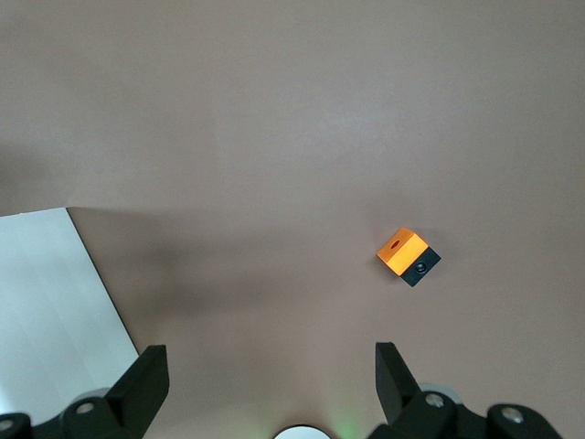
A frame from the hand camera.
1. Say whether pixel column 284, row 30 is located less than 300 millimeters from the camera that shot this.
no
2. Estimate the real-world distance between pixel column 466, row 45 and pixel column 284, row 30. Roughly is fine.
approx. 317 millimeters
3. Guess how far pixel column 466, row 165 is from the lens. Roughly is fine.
approx. 641 millimeters
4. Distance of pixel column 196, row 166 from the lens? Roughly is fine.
approx. 649 millimeters
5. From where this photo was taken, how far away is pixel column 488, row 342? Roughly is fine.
approx. 692 millimeters
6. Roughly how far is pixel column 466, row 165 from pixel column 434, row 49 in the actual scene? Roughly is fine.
approx. 212 millimeters
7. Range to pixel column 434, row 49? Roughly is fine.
approx. 612 millimeters
